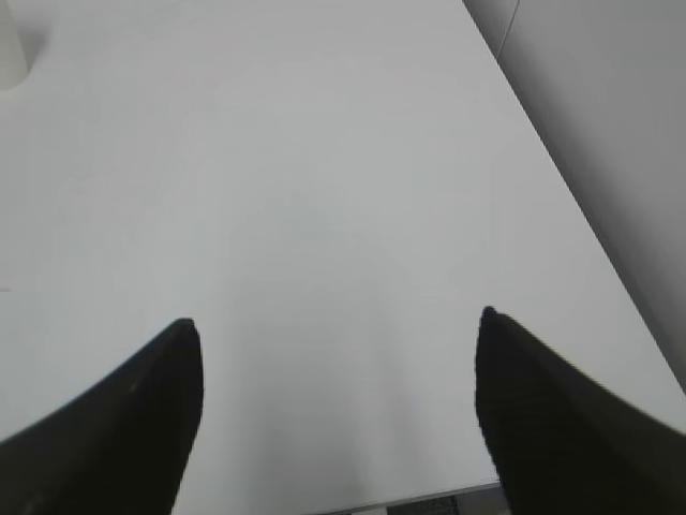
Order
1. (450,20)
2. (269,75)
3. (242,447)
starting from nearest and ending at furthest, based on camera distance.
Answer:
(242,447) → (269,75) → (450,20)

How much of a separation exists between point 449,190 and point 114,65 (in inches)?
12.87

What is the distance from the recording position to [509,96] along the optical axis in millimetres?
513

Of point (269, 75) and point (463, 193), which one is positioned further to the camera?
point (269, 75)

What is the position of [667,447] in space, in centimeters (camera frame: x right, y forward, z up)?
(4.3, 7.0, -2.8)

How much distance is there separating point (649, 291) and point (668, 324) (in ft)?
0.10

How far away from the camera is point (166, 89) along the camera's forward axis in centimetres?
47.9

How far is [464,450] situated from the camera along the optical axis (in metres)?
0.31

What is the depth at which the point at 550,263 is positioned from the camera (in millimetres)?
398

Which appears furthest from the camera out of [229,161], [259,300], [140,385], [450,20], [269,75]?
[450,20]

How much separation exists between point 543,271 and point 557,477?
329 millimetres

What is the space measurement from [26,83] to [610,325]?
1.686ft

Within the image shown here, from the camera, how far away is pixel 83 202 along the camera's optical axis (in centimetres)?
39.6

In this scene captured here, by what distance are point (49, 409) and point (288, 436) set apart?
139 millimetres

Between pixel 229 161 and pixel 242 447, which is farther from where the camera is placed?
pixel 229 161

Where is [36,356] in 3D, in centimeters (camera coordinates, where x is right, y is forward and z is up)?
(-18.8, 32.4, -7.2)

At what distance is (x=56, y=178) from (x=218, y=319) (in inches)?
7.04

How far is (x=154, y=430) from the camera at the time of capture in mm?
91

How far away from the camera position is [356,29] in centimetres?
56.0

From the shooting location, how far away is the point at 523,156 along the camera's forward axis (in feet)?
1.53

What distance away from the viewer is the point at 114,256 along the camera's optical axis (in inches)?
14.56

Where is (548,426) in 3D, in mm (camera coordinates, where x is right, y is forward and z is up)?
(34, 89, -31)
